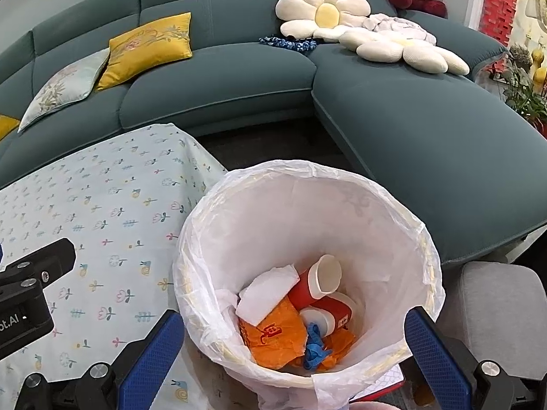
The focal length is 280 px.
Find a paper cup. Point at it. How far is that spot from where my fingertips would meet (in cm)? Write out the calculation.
Where the fingertips would meet: pixel (297, 312), depth: about 12.9 cm
Paper cup: pixel (319, 281), depth: about 36.3 cm
Ahead = object depth - fingertip depth = 36.3 - 12.9 = 23.4 cm
Right of the fingertips: about 3.1 cm
Down from the fingertips: about 2.3 cm
Distance = sqrt(ahead^2 + right^2 + down^2) = sqrt(23.4^2 + 3.1^2 + 2.3^2) = 23.7 cm
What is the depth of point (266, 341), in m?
0.357
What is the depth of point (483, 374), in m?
0.060
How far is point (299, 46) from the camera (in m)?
0.909
